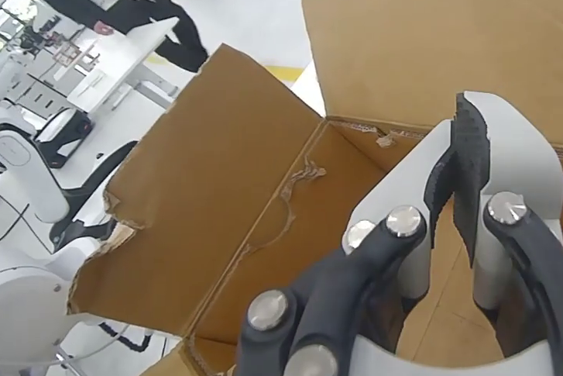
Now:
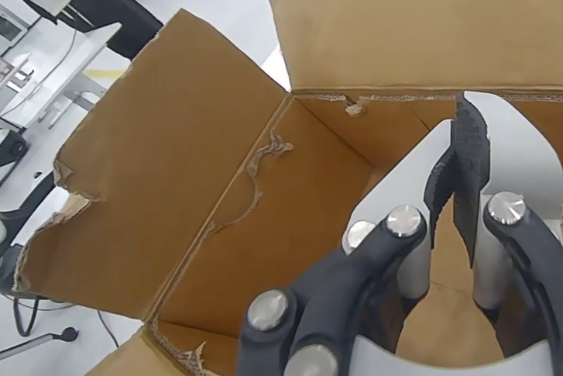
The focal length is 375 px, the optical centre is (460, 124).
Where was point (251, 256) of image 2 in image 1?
[283, 276]
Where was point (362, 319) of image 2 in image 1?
on the gripper
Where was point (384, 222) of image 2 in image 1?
on the gripper
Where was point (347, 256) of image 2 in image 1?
on the gripper
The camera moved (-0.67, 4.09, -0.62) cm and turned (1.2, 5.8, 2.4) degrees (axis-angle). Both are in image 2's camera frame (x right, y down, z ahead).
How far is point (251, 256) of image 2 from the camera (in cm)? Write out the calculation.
Same point in image 1: (283, 276)
Lens distortion: small
With the camera's turn undone = (283, 276) rotated by (-1.2, -5.8, -2.4) degrees = (239, 303)
Parallax in y = 303 − 256 = 47 px
Pixels from centre = 303 − 124 = 179 px
Depth = (focal length × move down − pixels from centre × move ahead) / parallax = (375 × 4.09 − 179 × (-0.62)) / 47 = (1533.75 − (-110.98)) / 47 = 1644.73 / 47 = 35.0 cm
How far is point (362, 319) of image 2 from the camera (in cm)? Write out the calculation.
Same point in image 1: it moves with the camera, so can't triangulate
Depth ≈ 7.1 cm
